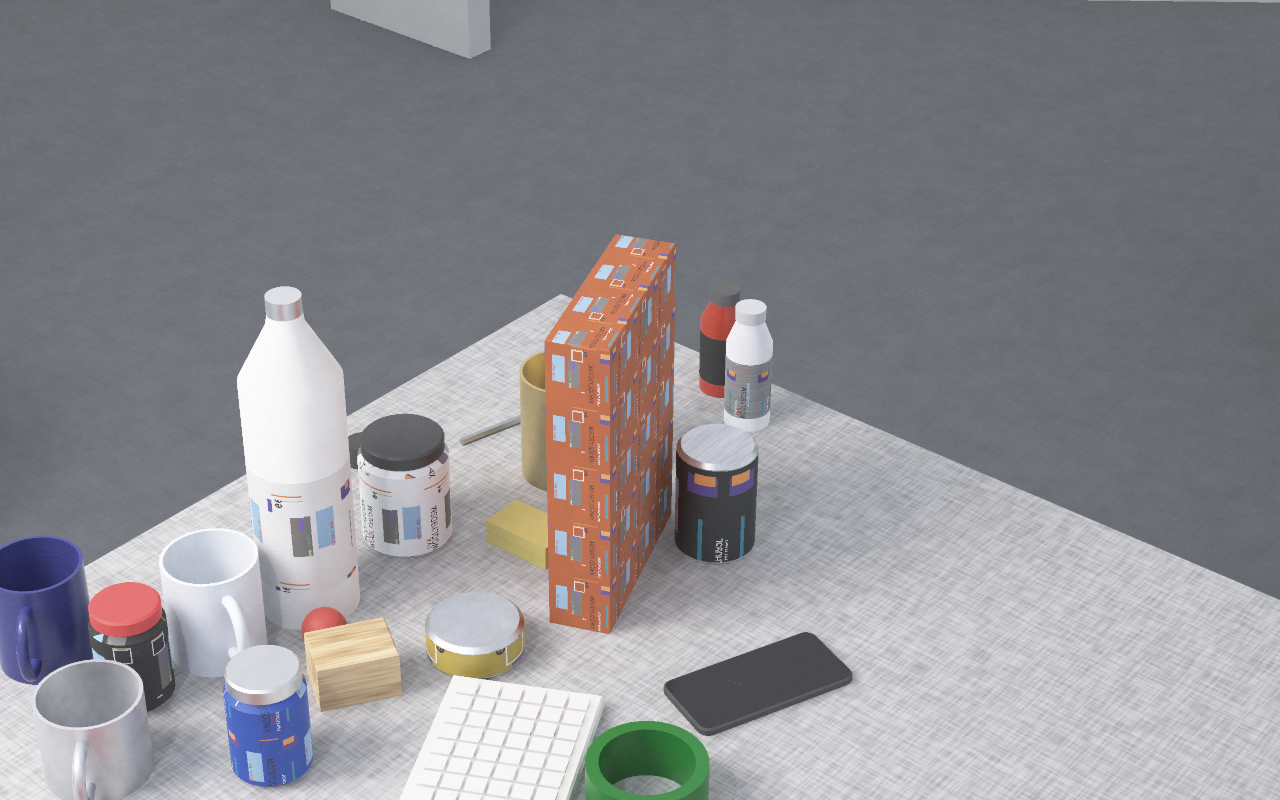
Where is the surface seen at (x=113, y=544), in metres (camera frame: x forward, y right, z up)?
(3.371, -0.798, -0.219)

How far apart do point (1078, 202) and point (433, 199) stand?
1259 millimetres

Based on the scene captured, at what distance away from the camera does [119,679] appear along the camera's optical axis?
5.864 ft

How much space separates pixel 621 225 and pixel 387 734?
2.507 metres

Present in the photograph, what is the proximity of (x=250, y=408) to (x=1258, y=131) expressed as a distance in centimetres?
327.1

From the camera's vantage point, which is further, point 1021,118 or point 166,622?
point 1021,118

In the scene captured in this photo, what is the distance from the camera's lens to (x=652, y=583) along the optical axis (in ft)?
6.571

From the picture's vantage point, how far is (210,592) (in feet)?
6.037

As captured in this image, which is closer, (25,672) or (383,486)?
(25,672)

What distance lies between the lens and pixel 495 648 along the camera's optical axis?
1.872 metres

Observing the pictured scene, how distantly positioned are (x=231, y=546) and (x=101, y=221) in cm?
248.3

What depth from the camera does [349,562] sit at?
76.17 inches

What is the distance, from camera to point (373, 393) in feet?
12.266

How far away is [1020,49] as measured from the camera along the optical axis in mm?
4975

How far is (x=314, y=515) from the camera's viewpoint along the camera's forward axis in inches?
74.04

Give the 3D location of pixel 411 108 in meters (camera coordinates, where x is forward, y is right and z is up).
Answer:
(4.690, -0.482, 0.614)
